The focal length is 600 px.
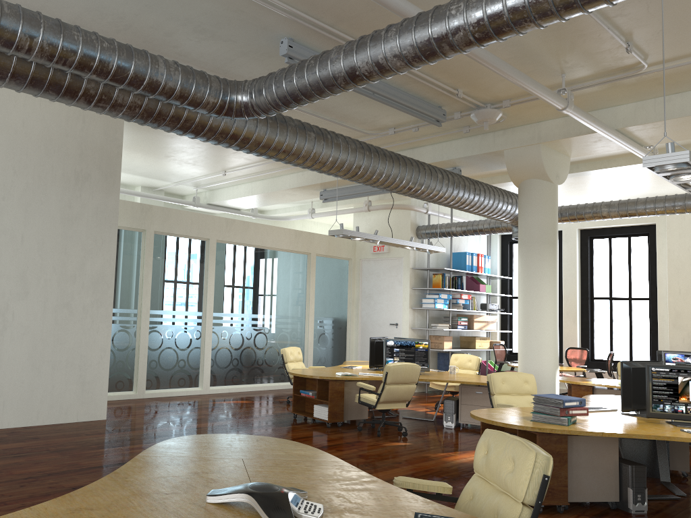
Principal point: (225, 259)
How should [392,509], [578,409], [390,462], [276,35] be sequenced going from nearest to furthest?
[392,509] → [578,409] → [276,35] → [390,462]

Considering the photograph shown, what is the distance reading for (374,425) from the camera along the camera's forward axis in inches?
346

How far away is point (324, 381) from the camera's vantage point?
29.5 ft

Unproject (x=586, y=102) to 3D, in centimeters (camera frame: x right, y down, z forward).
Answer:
(456, -197, 756)

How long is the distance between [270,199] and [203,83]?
27.0 ft

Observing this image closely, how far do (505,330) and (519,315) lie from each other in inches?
277

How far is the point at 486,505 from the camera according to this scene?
10.2 feet

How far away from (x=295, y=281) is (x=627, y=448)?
7525 mm

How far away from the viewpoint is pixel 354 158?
719 cm

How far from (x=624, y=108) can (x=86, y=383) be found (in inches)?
312

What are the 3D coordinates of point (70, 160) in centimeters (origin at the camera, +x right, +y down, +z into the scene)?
(-217, -137, 836)

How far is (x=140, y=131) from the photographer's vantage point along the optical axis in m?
9.62

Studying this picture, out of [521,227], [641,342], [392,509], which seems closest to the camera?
[392,509]

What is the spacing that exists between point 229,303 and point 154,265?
1963 mm

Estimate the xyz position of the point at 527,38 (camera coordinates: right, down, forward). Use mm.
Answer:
(2990, -2185, 5936)

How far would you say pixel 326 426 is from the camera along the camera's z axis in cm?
876

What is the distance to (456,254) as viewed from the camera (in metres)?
14.3

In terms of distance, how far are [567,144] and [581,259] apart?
7.22 m

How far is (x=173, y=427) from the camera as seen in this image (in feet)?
26.8

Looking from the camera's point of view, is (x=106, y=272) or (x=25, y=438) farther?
(x=106, y=272)

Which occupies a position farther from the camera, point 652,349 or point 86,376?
point 652,349

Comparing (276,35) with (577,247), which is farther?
(577,247)

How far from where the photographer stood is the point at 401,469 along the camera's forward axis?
6465 millimetres
